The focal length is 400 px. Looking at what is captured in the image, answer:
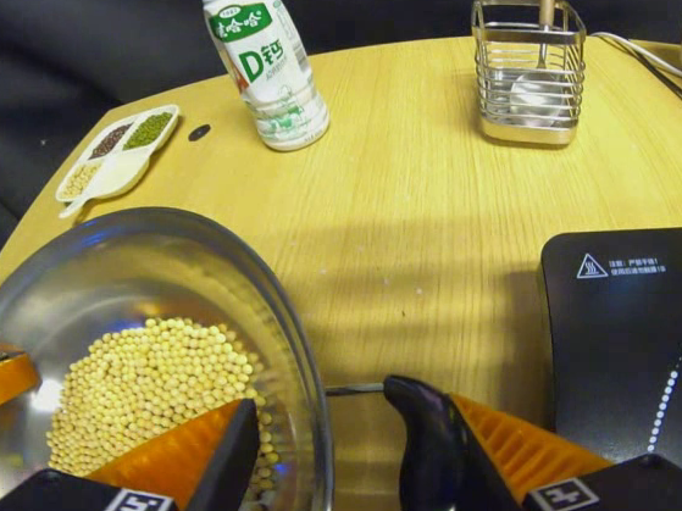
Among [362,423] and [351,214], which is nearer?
[362,423]

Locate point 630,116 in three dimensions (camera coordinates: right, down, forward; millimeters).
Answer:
(263, -138, 259)

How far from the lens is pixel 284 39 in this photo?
0.842 feet

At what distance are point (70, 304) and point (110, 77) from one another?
23.59 inches

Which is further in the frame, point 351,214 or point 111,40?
point 111,40

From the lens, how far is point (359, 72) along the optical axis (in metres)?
0.389

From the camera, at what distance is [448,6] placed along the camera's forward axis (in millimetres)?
467

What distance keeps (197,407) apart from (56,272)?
0.453 ft

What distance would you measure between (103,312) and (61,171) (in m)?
0.376

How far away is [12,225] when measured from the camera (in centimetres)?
80.0

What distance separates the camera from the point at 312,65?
16.94 inches

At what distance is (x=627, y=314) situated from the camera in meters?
0.128

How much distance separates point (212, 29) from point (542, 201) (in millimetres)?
280

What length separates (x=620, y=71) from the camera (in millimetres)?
302

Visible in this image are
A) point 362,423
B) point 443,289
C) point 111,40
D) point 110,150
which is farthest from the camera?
point 111,40

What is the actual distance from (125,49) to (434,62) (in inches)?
21.57

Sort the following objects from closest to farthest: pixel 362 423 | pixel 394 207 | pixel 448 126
pixel 362 423 < pixel 394 207 < pixel 448 126

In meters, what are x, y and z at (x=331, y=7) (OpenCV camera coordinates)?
(-0.014, -0.431, 0.488)

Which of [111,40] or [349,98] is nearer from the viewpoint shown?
[349,98]

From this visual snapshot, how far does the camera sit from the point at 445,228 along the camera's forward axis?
0.794 ft

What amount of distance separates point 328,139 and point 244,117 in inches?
4.85

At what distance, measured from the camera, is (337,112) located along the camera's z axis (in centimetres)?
34.9

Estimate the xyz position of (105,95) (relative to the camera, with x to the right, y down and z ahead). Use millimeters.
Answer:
(-461, -347, 599)
